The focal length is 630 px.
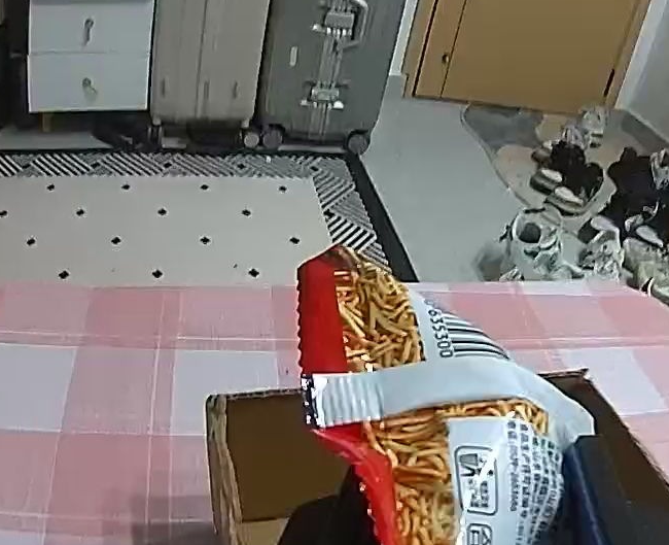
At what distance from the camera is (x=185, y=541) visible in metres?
0.36

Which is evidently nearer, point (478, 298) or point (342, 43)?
point (478, 298)

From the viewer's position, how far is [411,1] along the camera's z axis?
239.2cm

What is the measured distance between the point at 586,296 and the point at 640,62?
267.0 cm

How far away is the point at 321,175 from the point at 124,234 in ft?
2.05

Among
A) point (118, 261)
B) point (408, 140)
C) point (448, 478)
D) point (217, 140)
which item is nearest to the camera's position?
point (448, 478)

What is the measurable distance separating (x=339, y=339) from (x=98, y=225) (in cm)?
150.7

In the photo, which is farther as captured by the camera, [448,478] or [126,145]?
[126,145]

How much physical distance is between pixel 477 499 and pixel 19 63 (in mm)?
2142

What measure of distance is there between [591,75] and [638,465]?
113.00 inches

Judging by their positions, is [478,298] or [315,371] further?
[478,298]

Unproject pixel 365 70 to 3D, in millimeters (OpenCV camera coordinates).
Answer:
(78, -610, 1864)

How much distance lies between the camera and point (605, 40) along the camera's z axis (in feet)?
8.71

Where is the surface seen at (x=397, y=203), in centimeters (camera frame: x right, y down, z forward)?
(17.7, -19.6, 179.0)

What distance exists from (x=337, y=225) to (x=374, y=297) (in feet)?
4.92

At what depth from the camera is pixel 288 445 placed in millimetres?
347

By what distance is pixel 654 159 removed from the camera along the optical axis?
2.14 metres

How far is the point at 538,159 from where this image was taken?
221.2 centimetres

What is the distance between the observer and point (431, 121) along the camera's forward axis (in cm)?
238.3

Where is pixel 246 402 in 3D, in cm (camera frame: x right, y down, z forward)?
(-4.8, 6.7, 32.7)

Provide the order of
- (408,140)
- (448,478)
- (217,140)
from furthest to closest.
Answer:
(408,140)
(217,140)
(448,478)

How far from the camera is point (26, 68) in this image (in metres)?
1.78

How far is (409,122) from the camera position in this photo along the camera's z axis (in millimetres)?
2337
